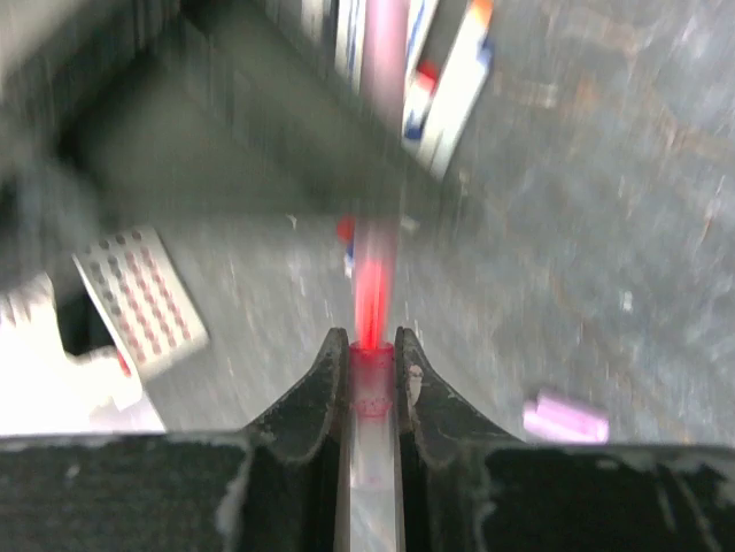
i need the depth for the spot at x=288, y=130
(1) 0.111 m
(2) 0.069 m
1
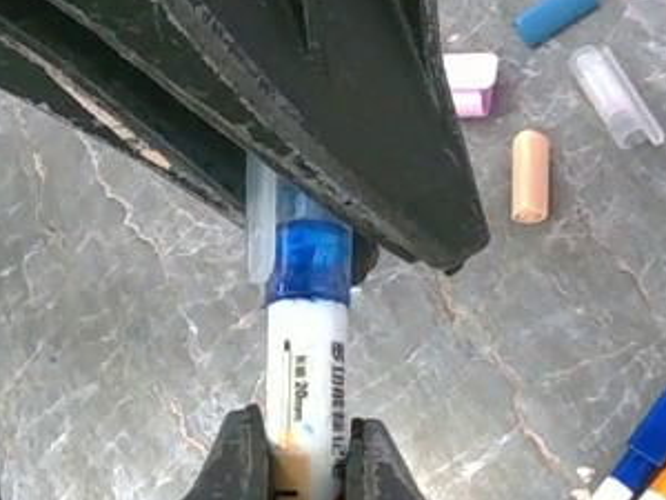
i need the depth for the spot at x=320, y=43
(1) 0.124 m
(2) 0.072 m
1
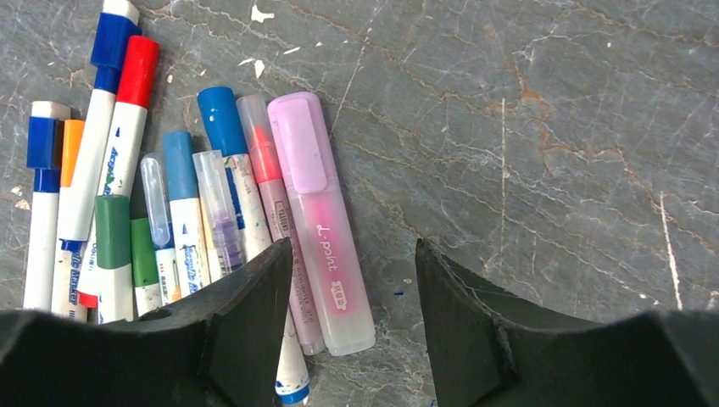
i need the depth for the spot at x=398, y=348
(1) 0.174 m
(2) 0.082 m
1
